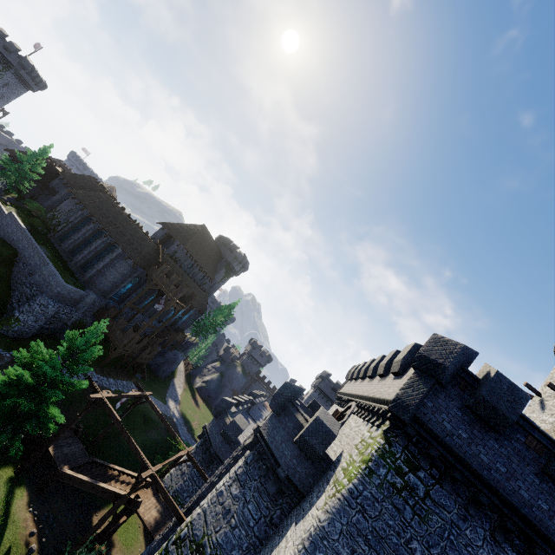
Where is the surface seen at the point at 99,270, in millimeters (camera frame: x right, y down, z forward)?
(-21754, -900, 33875)

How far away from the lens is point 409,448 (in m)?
10.8

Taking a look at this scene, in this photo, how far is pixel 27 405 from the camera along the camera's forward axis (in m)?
15.1

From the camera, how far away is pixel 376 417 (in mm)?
13391

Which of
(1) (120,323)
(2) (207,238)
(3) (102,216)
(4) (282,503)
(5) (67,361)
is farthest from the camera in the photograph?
(2) (207,238)

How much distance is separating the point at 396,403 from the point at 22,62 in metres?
81.2

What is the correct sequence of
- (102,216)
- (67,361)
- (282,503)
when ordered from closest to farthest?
(282,503) < (67,361) < (102,216)

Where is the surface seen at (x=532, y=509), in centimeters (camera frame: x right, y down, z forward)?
(872, 792, 948)

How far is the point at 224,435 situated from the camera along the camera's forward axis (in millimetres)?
25266

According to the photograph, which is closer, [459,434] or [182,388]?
[459,434]

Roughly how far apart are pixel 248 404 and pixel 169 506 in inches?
882

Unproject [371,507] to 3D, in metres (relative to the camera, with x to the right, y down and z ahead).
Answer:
(3.47, 8.49, 10.23)

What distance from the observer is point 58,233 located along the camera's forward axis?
3644cm

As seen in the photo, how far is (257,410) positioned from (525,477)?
41690 millimetres

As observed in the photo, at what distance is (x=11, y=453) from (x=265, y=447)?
45.1 feet

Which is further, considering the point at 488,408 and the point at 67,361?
the point at 67,361

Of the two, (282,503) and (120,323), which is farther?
(120,323)

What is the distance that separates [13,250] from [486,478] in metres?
43.1

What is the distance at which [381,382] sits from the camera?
1659 cm

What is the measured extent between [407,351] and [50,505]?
25292mm

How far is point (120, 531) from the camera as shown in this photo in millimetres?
22094

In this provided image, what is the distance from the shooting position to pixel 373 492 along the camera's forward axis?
10391 millimetres

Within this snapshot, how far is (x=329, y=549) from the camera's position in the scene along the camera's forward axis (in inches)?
390
